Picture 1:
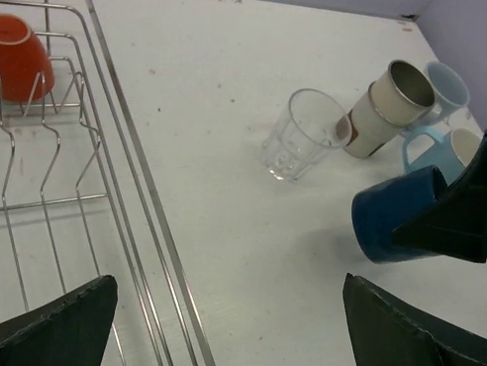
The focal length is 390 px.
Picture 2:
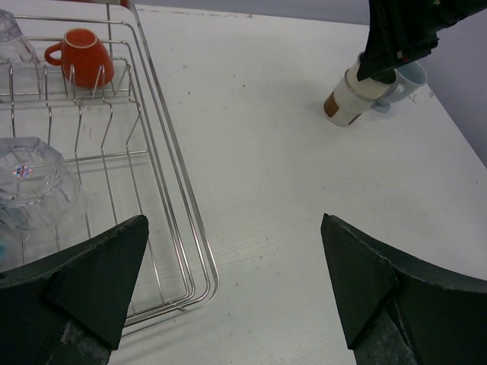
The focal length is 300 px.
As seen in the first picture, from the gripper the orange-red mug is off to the left.
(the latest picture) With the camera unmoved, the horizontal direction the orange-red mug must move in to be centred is right.
